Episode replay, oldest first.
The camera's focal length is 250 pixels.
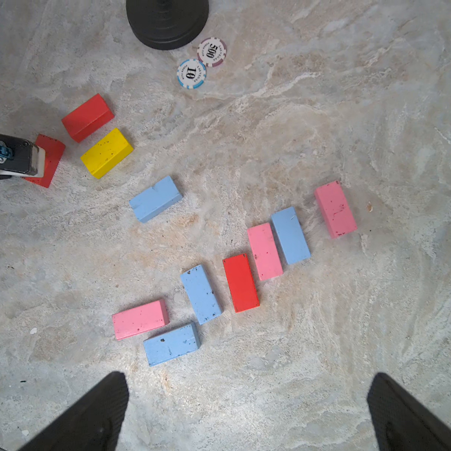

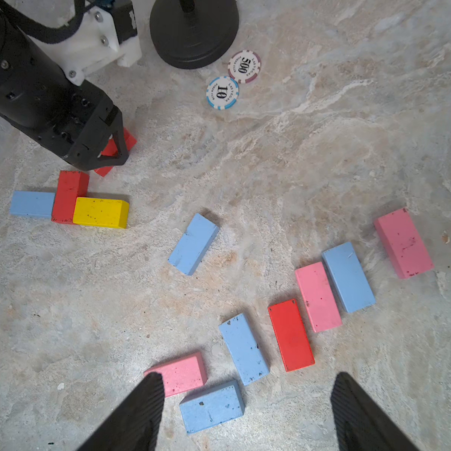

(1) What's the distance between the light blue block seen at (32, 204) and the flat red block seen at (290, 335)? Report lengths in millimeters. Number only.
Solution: 341
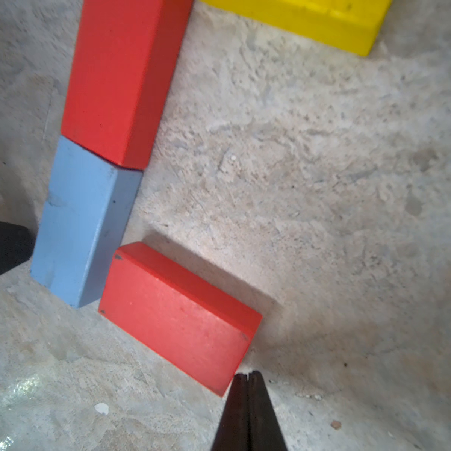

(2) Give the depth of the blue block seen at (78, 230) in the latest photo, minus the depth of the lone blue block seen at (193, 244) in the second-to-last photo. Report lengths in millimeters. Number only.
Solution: -177
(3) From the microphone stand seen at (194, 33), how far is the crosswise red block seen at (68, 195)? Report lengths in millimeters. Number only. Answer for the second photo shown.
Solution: 239
